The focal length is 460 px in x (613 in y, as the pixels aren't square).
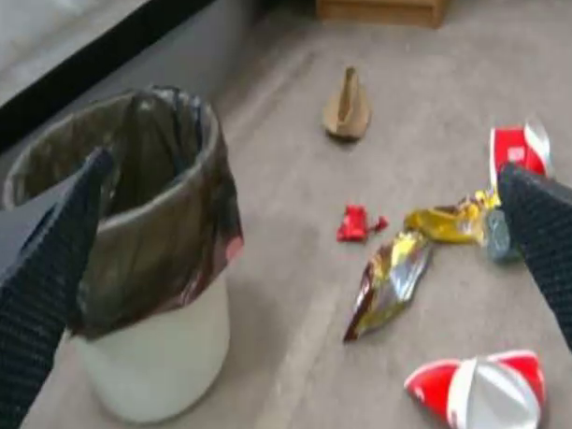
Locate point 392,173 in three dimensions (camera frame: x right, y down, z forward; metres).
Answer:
(0.207, -0.061, 0.902)

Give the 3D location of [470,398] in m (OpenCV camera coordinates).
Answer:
(0.200, 0.149, 0.508)

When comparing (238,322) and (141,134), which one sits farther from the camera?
(238,322)

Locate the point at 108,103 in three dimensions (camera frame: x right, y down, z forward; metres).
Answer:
(-0.245, -0.115, 0.614)

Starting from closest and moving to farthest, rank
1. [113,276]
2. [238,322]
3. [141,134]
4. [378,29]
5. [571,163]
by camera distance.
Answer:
[113,276] < [141,134] < [238,322] < [571,163] < [378,29]

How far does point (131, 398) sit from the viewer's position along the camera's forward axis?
0.564 meters

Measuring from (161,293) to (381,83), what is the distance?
83.0cm

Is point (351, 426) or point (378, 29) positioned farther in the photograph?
point (378, 29)

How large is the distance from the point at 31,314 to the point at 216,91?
46.34 inches

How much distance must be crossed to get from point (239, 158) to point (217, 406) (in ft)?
1.576

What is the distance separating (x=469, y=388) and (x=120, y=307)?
1.237 ft

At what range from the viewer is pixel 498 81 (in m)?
1.098

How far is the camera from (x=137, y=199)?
665mm

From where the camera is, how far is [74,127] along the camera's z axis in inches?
23.35

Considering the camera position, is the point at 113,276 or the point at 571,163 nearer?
the point at 113,276

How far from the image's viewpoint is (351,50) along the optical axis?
1306 mm

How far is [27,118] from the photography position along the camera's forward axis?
748mm

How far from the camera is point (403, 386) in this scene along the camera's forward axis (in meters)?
0.598

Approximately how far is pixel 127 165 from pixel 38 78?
0.240 m

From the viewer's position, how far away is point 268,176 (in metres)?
0.940

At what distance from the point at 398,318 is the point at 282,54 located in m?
0.834

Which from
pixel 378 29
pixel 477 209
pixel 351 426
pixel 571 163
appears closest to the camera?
pixel 351 426

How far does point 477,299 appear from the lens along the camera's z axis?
2.219ft
